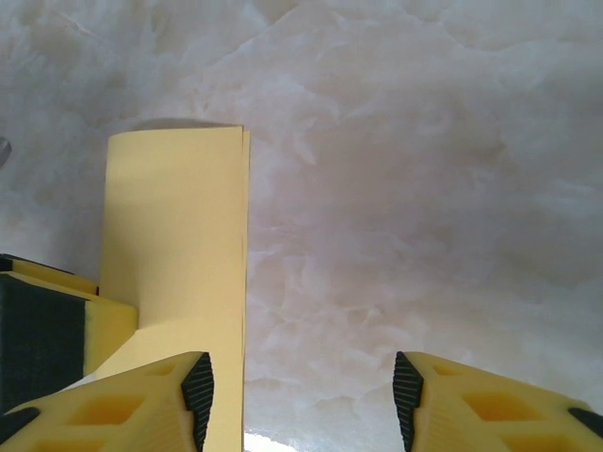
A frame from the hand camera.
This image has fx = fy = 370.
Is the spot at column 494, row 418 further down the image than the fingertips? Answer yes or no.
Yes.
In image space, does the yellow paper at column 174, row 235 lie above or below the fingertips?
Above.
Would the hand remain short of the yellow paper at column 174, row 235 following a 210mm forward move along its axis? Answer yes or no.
No.
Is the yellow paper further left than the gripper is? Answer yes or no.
Yes.
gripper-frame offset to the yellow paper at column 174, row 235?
76mm left, 27mm down, 130mm forward.
